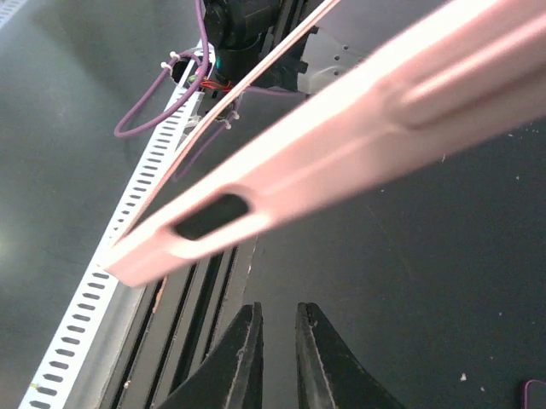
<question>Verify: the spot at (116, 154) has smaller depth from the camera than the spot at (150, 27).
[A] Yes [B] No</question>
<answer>[A] Yes</answer>
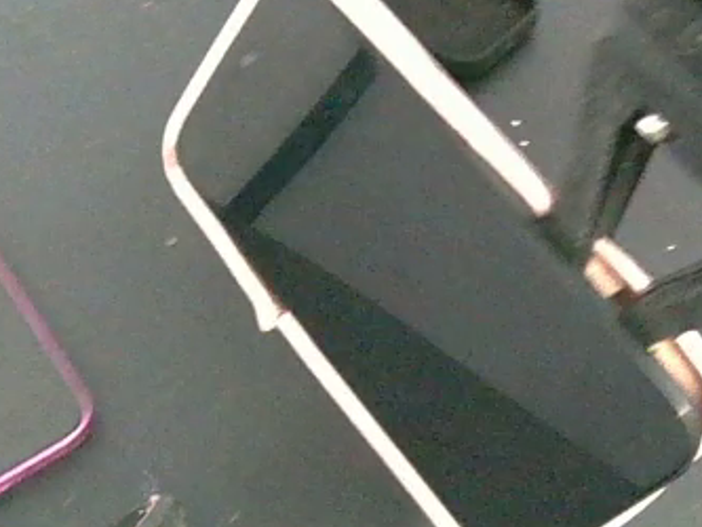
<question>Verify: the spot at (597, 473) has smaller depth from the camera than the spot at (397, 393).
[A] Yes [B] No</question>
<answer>[A] Yes</answer>
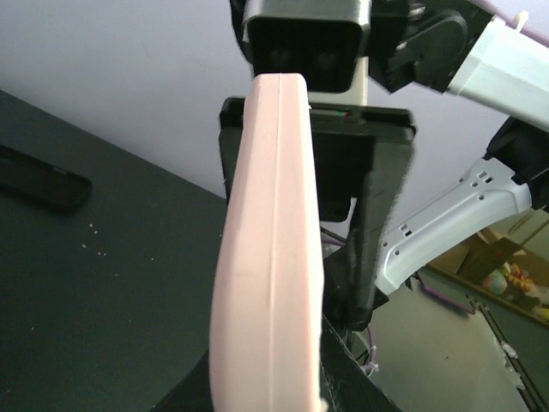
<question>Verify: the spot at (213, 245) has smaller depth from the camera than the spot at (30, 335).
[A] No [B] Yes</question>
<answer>[A] No</answer>
